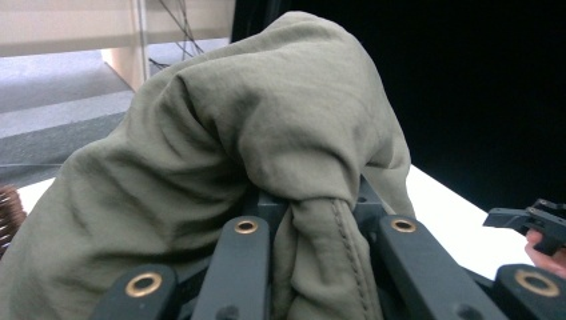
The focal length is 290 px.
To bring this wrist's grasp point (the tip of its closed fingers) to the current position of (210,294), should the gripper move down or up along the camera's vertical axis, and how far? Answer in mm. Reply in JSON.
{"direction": "down", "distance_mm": 17}

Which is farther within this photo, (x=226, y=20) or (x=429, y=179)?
(x=226, y=20)

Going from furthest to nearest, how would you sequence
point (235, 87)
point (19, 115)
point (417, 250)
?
point (19, 115) → point (235, 87) → point (417, 250)

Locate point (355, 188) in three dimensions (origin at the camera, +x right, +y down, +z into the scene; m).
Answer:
(0.020, 0.008, 0.082)

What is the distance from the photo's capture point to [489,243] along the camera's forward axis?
492 millimetres

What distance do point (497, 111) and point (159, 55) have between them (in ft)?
6.894

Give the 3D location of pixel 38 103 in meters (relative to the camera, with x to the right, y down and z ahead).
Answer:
(-1.346, -0.313, 1.577)

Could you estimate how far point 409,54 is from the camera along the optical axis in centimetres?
102.3

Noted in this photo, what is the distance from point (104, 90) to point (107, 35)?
0.441 m

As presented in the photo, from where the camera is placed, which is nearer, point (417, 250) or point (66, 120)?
point (417, 250)

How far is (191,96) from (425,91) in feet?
3.568

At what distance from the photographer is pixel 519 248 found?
19.53 inches

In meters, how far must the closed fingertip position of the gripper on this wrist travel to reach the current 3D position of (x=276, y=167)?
0.036

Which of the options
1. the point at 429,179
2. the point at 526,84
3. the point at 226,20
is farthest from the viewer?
the point at 226,20

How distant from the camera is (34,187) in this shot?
1.356 feet

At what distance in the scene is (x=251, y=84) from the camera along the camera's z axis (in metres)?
0.083

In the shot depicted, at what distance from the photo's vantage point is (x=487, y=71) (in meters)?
0.862

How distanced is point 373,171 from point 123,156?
0.293ft

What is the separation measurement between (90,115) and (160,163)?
72.00 inches

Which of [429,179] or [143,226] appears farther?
[429,179]

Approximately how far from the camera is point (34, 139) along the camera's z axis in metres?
1.378

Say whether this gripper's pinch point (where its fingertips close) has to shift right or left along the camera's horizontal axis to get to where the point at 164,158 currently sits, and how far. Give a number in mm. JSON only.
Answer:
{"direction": "left", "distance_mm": 48}

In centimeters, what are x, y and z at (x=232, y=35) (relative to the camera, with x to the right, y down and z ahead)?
(-25.6, -63.5, 146.7)

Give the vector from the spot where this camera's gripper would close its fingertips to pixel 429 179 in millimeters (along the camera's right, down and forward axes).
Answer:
(291, 32, 481)

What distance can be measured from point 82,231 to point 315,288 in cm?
7.7

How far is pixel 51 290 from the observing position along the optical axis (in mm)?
88

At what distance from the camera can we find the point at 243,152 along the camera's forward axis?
0.085 metres
